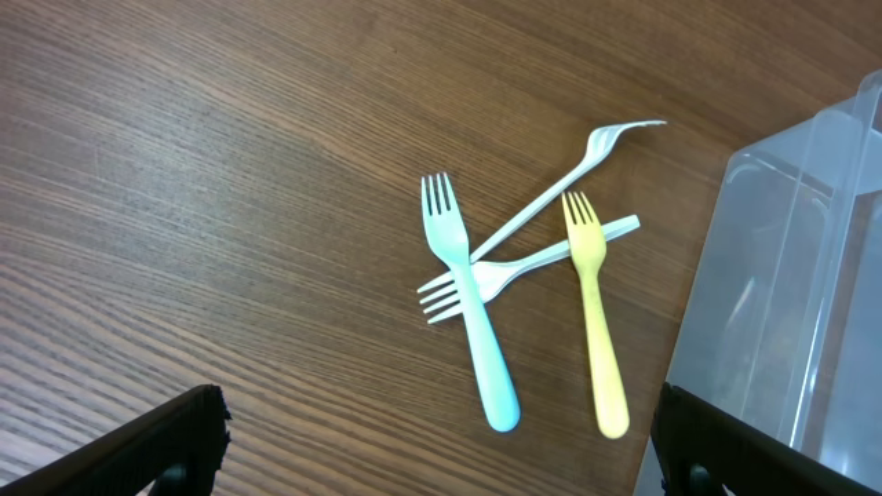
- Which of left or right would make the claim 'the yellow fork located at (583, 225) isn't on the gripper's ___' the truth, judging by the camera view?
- Left.
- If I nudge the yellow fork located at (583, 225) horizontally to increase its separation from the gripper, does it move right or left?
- Right.
